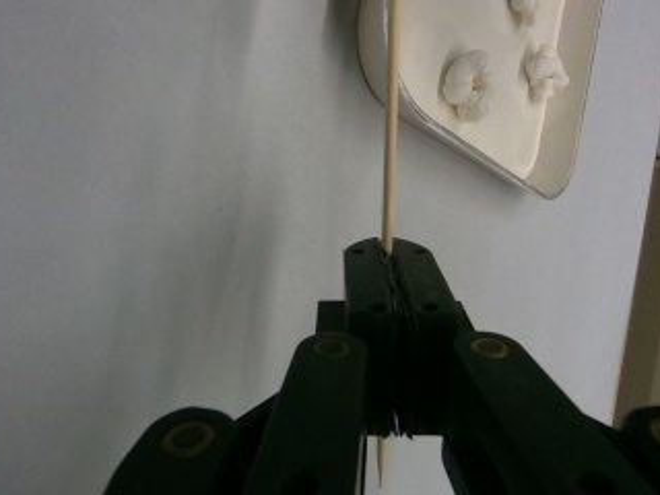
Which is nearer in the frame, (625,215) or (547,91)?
(547,91)

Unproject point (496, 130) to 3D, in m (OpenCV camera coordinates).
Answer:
(0.075, -0.053, 0.200)

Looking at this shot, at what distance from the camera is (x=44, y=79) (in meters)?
0.089

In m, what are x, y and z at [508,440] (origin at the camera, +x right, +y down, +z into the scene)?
(0.021, 0.023, 0.052)

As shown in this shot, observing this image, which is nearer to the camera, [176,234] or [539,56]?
[176,234]

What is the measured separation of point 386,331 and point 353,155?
8.3cm

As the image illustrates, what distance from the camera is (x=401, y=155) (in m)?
0.163

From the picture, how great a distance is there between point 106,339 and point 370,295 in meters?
0.061

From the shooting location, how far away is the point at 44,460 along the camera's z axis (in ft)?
0.313

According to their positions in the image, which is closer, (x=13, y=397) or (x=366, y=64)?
(x=13, y=397)

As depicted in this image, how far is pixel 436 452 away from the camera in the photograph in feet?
0.648

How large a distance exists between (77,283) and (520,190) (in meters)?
0.204

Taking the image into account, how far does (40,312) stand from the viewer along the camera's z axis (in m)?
0.092

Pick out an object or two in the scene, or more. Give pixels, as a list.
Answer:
- thin wooden skewer (388, 124)

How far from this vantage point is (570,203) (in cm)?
27.1

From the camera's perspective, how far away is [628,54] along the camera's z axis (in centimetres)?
31.8

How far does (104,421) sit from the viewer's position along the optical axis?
4.05 inches
